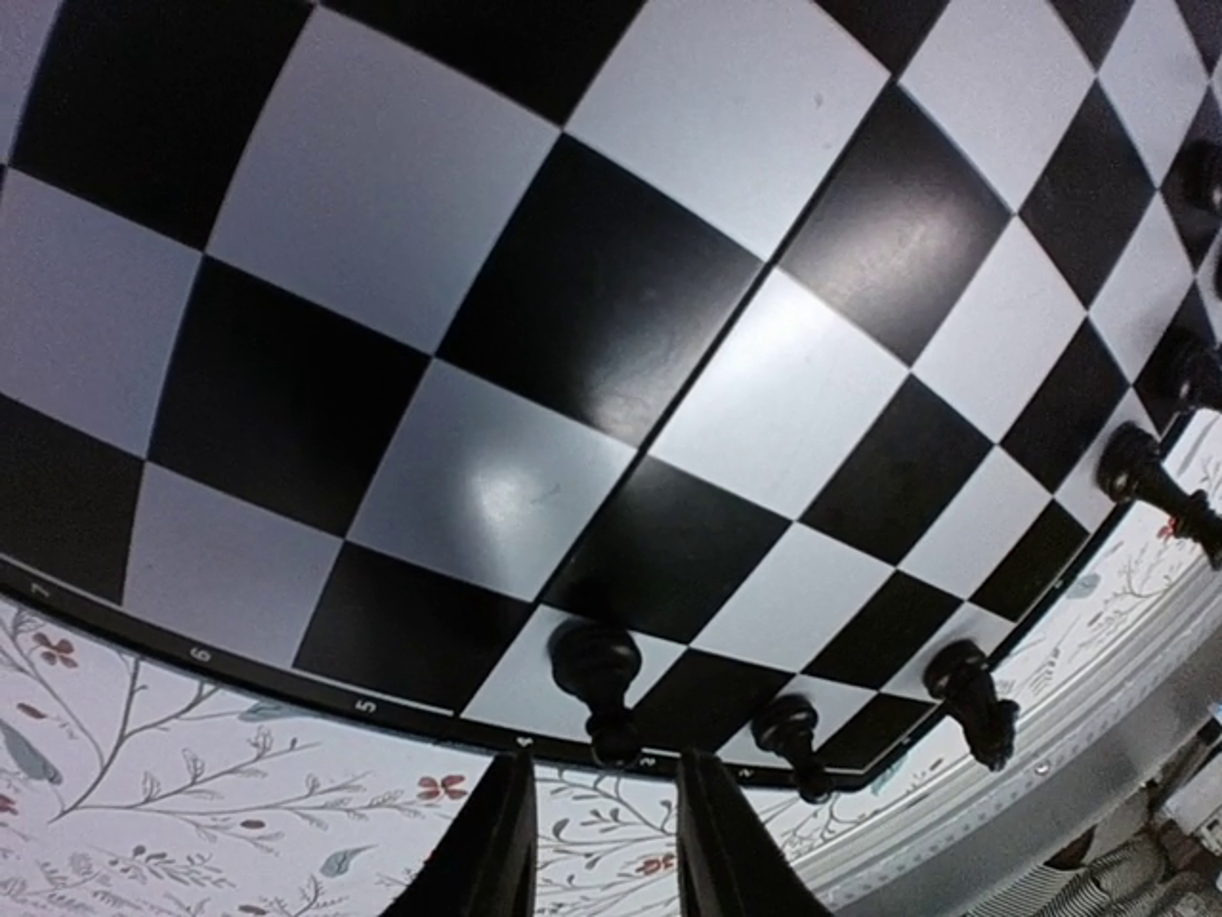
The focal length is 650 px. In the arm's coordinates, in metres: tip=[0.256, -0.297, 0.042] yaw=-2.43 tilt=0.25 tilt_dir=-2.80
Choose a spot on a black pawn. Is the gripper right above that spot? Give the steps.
Black pawn: pixel (602, 684)
Spot straight below the gripper: (603, 764)
Error right in the picture ≈ 0.002 m
Error up in the picture ≈ 0.006 m
Picture right, in the arm's axes = (cos(yaw), sin(yaw)) = (cos(-2.43), sin(-2.43)) = (-0.757, -0.653)
Picture up, in the arm's axes = (-sin(yaw), cos(yaw)) = (0.653, -0.757)
Move = error right × picture right + error up × picture up = 0.002 × (-0.757, -0.653) + 0.006 × (0.653, -0.757) = (0.002, -0.006) m
New position = tip + move = (0.256, -0.297) + (0.002, -0.006) = (0.258, -0.303) m
Distance to move = √(0.002² + (-0.006)²) = 0.006 m
Lined up (within 0.02 m)? 0.006 < 0.02, so yes
